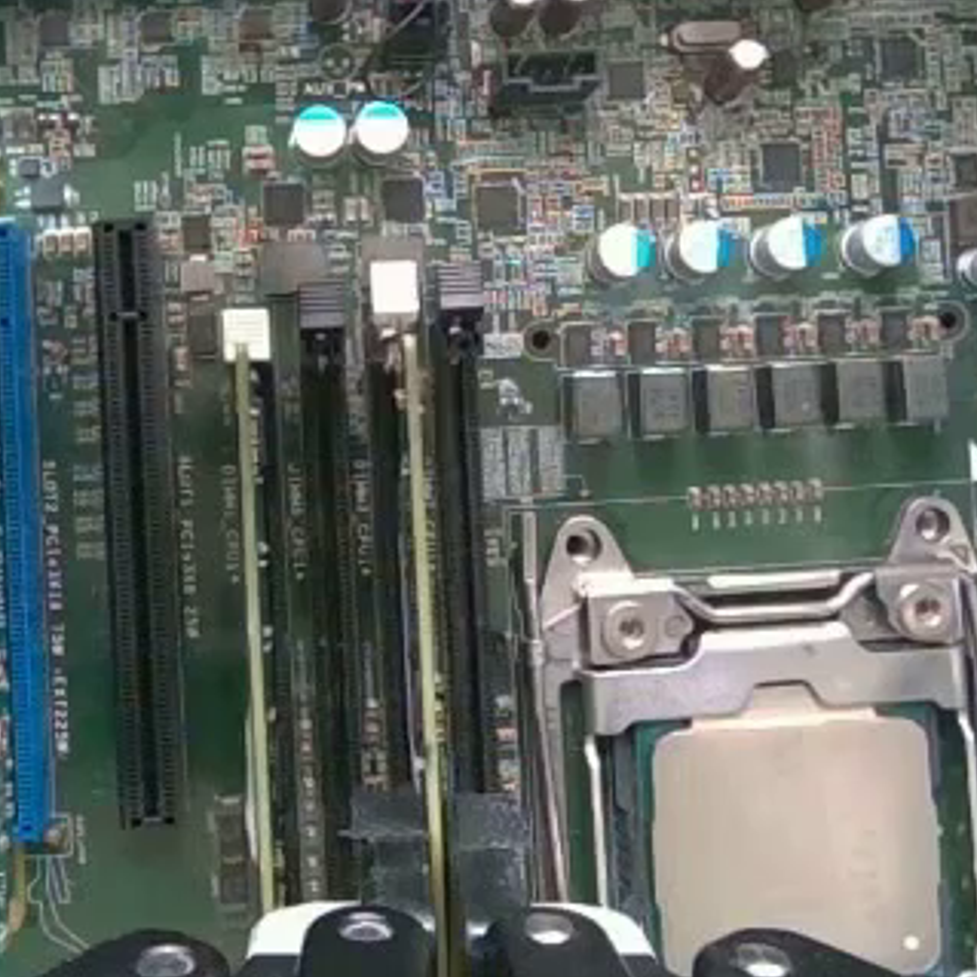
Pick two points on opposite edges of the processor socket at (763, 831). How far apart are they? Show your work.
Real size ≈ 4.4 cm
Opposite edges: (653, 831), (938, 831)
Apparent size = 938 − 653 = 285 px
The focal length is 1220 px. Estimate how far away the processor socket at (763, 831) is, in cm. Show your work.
Depth = focal length × real size / apparent size = 1220 × 4.4 / 285 = 18.8 cm
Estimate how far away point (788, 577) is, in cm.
18.6
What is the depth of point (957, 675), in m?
0.18
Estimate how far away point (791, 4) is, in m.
0.20
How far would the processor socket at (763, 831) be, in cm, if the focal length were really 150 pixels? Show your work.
Depth = focal length × real size / apparent size = 150 × 4.4 / 285 = 2.3 cm
